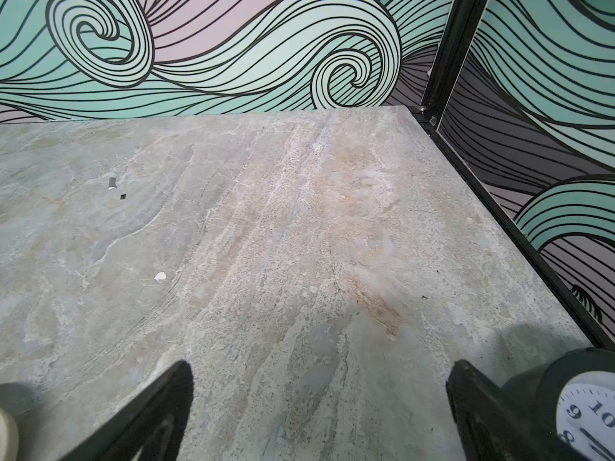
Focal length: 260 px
the spot at (414, 122) vs the spot at (510, 121), which is further away

spot at (414, 122)

the spot at (301, 32) vs the spot at (560, 433), which is further away

spot at (301, 32)

the spot at (245, 82) vs the spot at (507, 293), which is further away

spot at (245, 82)

